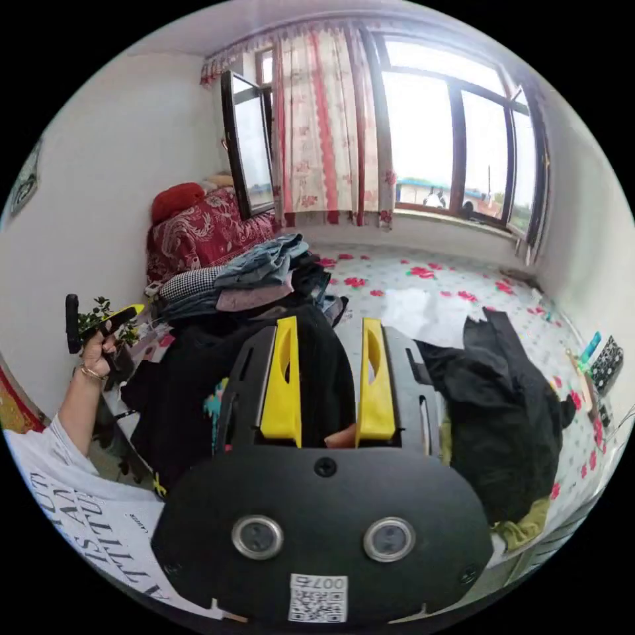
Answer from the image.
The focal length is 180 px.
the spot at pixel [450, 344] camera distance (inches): 27.5
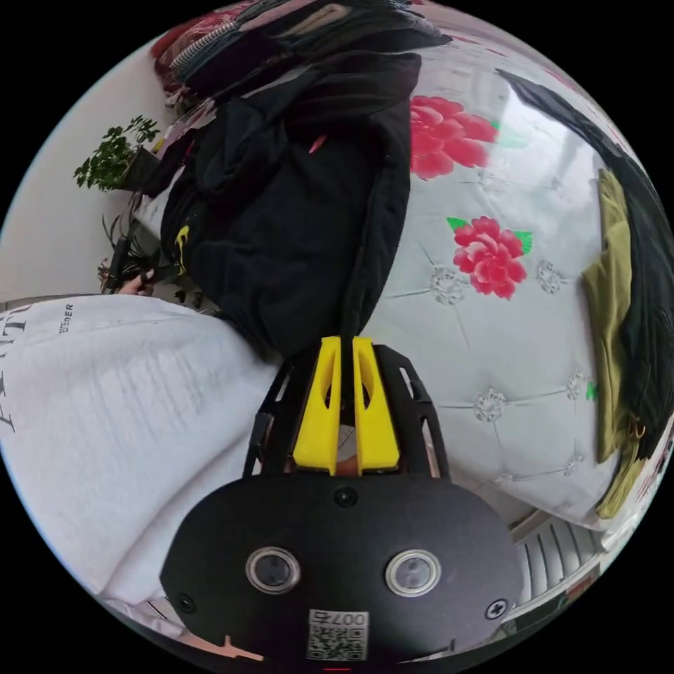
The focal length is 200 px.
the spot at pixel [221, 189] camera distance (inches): 7.3
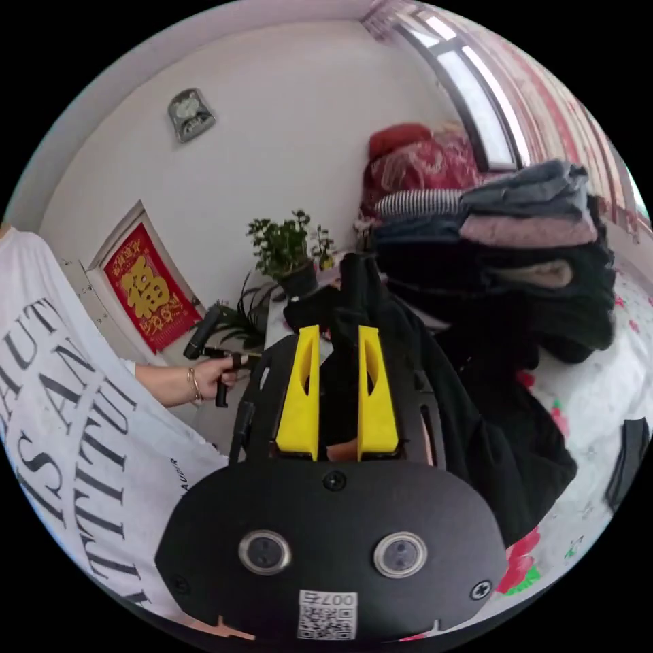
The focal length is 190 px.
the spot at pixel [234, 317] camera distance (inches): 46.0
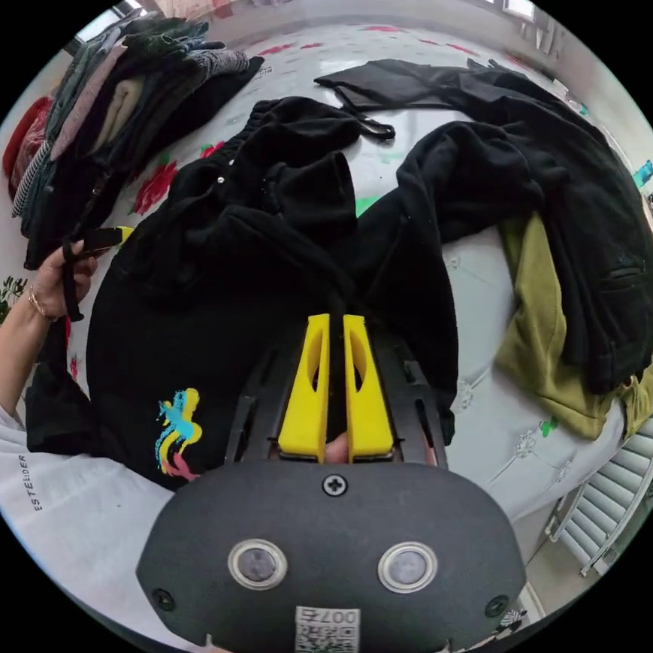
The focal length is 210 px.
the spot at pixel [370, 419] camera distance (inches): 2.6
